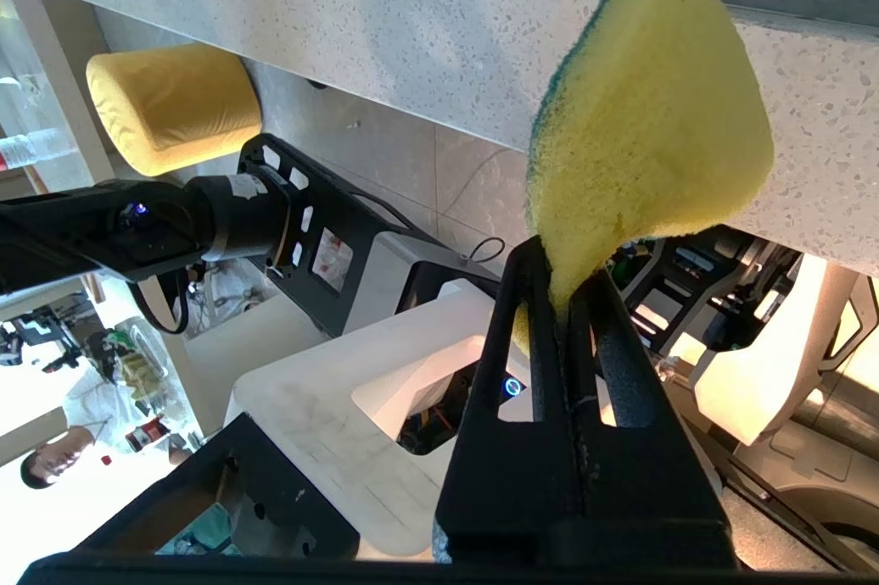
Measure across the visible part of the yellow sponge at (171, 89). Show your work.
Actual size: about 40.4 cm
Endpoints: (160, 49), (192, 164)
Apparent size = sqrt((192 - 160)^2 + (164 - 49)^2) = 119 px
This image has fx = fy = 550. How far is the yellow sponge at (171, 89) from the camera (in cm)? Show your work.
Depth = focal length * actual size / apparent size = 550 * 40.4 / 119 = 186.7 cm
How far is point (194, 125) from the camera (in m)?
1.97
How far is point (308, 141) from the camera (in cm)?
200.5
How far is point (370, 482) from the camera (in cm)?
27.0
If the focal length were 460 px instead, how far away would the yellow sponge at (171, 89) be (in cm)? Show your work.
Depth = focal length * actual size / apparent size = 460 * 40.4 / 119 = 156.2 cm
